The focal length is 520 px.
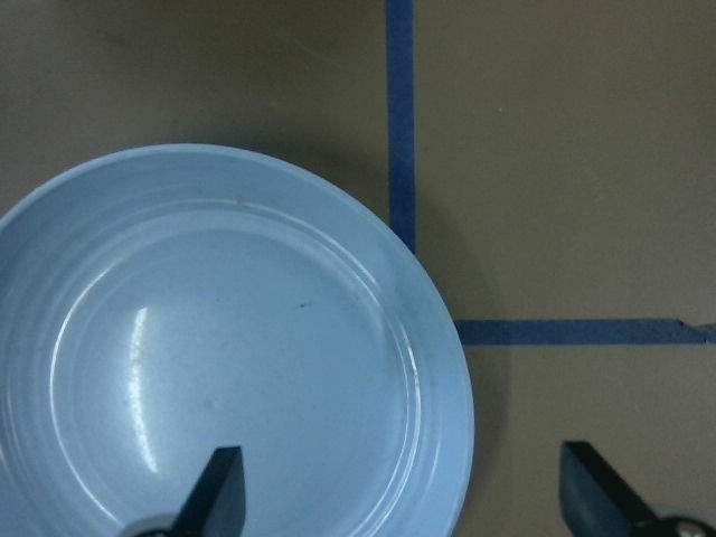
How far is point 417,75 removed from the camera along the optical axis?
0.194 m

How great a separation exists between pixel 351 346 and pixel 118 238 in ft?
0.323

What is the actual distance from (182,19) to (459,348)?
0.526 ft

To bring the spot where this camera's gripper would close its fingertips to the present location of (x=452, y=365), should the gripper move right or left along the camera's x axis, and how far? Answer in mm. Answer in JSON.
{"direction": "right", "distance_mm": 21}

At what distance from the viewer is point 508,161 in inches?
7.70

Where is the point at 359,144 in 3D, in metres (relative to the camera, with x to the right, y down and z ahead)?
(0.000, -0.047, 0.198)

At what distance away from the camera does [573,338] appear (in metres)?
0.201

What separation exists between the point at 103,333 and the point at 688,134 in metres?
0.236

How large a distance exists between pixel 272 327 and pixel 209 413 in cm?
4.4

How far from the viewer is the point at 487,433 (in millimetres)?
207

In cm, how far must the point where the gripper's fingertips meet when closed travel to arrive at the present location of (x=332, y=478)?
5.9

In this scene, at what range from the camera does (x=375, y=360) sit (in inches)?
7.95

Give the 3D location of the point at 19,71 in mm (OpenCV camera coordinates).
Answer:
(-134, -78, 203)

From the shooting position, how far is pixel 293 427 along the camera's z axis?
8.14 inches

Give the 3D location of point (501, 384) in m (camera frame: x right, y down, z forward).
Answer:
(0.056, 0.046, 0.205)

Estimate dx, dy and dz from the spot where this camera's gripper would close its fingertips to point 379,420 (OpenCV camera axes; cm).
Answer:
(-0.4, 0.2, 4.4)

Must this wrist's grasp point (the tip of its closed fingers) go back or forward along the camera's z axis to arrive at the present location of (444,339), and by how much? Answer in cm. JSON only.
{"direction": "forward", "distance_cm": 2.3}

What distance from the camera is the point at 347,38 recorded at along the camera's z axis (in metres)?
0.195

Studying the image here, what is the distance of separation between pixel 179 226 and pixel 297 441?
0.096m

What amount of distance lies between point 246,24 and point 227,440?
0.162 meters

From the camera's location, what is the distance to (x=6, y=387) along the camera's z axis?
8.03 inches

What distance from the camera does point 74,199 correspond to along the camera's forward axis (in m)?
0.186
